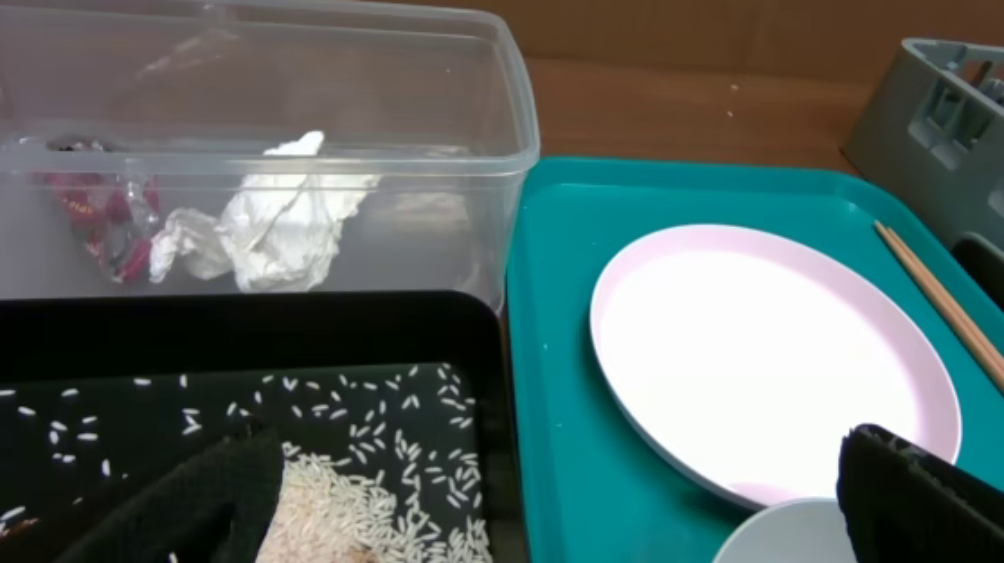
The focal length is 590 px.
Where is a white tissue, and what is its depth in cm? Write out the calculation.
Location: (276, 232)
Endpoints: (159, 233), (340, 233)
Span in pixels = 340 - 159 = 181 px
Actual span ≈ 7.3 cm
Distance = focal length * actual span / span in pixels = 590 * 7.3 / 181 = 23.8 cm
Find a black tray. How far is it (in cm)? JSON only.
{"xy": [231, 340], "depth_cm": 25.7}
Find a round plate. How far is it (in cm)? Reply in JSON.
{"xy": [760, 349], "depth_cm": 32.1}
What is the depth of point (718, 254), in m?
0.365
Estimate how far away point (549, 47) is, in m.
0.602
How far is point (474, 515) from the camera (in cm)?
23.2
